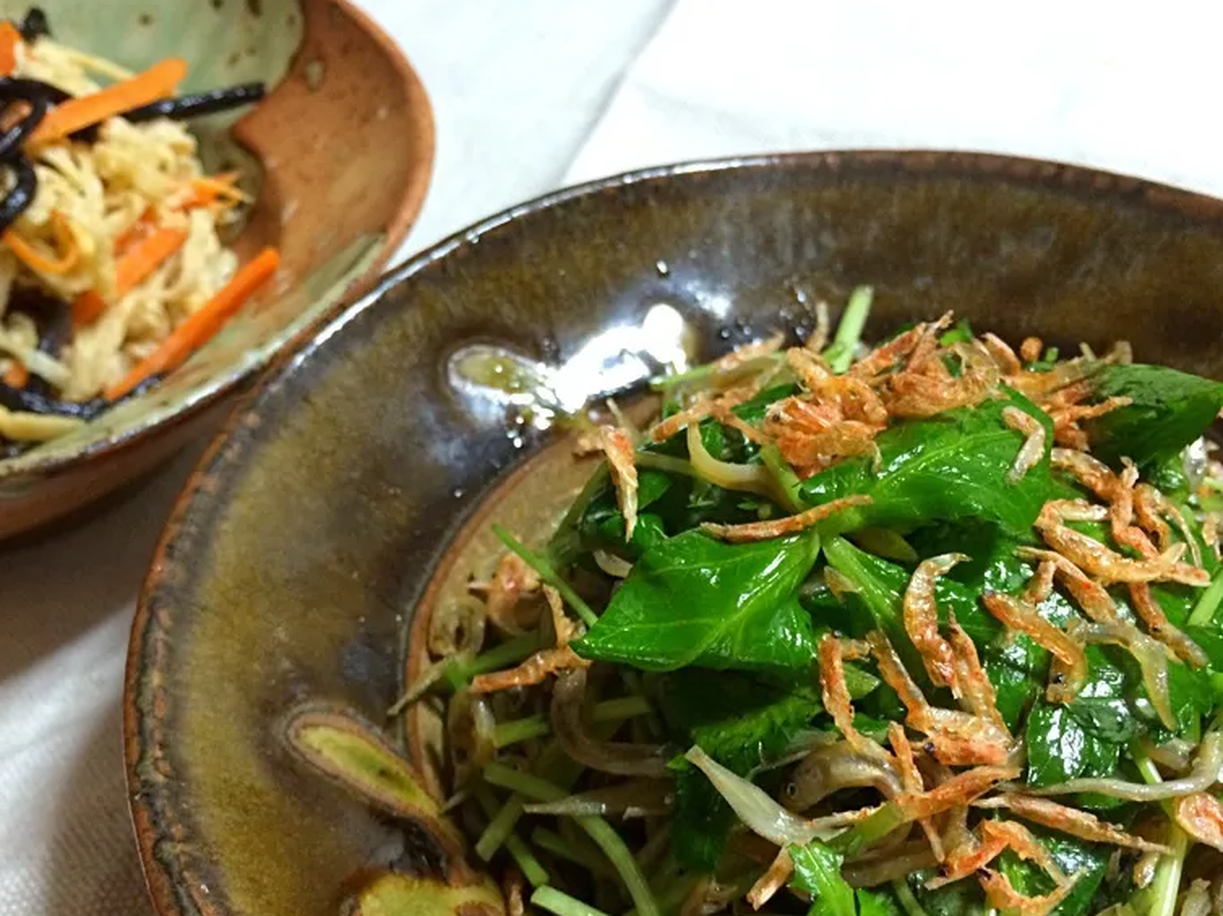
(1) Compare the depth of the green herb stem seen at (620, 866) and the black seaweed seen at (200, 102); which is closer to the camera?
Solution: The green herb stem.
